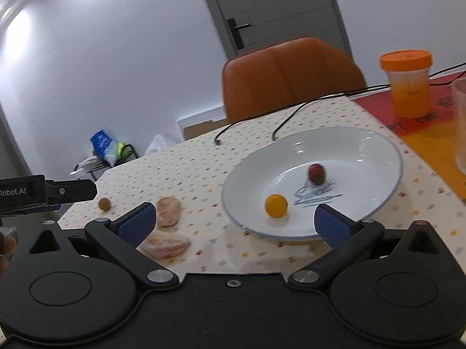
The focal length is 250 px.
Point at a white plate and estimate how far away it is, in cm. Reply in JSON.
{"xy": [362, 164], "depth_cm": 27.9}
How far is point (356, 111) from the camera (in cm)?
44.8
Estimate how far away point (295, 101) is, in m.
0.773
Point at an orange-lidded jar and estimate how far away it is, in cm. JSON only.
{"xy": [406, 68], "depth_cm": 31.3}
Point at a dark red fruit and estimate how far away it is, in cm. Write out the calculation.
Position in the image: (316, 171)
Endpoints: (316, 163), (316, 185)
Apparent size = 185 - 163 = 22 px
Actual size: about 2.6 cm
Distance from the camera = focal length * actual size / apparent size = 250 * 2.6 / 22 = 29.5 cm
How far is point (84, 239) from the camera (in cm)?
7.4
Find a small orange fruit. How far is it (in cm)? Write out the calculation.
Position in the image: (275, 205)
Endpoints: (264, 206), (287, 206)
Apparent size = 287 - 264 = 23 px
Actual size: about 2.4 cm
Distance from the camera = focal length * actual size / apparent size = 250 * 2.4 / 23 = 26.1 cm
